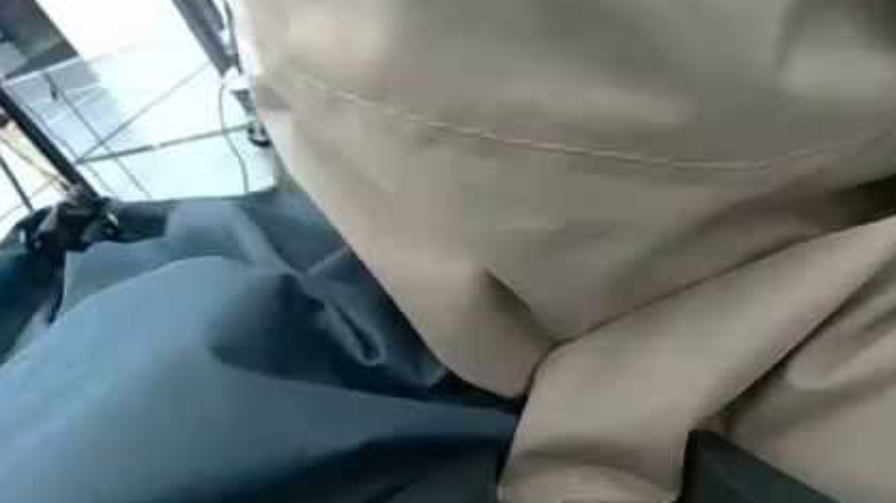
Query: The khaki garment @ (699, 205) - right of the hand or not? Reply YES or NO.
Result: YES
